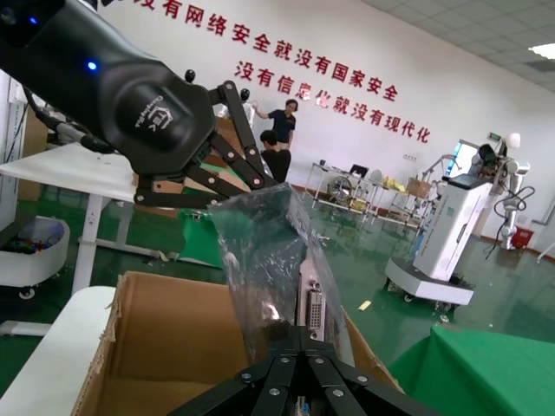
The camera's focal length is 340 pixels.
Work out how far the surface at [447, 61] is from the camera's viewpoint. Use a full sentence.
Answer: As far as I can tell, the surface at [447, 61] is 18.9 ft from the camera.
Which of these two is further from the camera: the graphics card located at [314, 309], the surface at [421, 287]? Use a full sentence.
Answer: In terms of distance to the camera, between the graphics card located at [314, 309] and the surface at [421, 287] the larger belongs to the surface at [421, 287].
What's the spatial distance between the packaging located at [259, 261] and the surface at [339, 103]? Use a full sentence.
Answer: The packaging located at [259, 261] and the surface at [339, 103] sit about 19.5 ft from each other.
Check the photo: how much farther is the surface at [128, 303] than the surface at [27, 66]? Use a full sentence.
Answer: From the camera, the surface at [128, 303] is more distant than the surface at [27, 66] by 0.8 ft.
The packaging located at [259, 261] — depth? Use a full sentence.
Answer: Looking through the camera, the packaging located at [259, 261] is about 0.6 ft away.
The graphics card located at [314, 309] is how far from the surface at [346, 213]? Use a full sentence.
Answer: The estimated distance from the graphics card located at [314, 309] to the surface at [346, 213] is 18.2 ft.
Between the surface at [117, 233] and the surface at [346, 213], how much farther out is the latter? Use a full sentence.
Answer: The depth of the surface at [346, 213] exceeds that of the surface at [117, 233] by 10.0 ft.
From this vantage point, how far off is the surface at [339, 103]? Tell me briefly.
Answer: The surface at [339, 103] is at a depth of 18.8 ft.
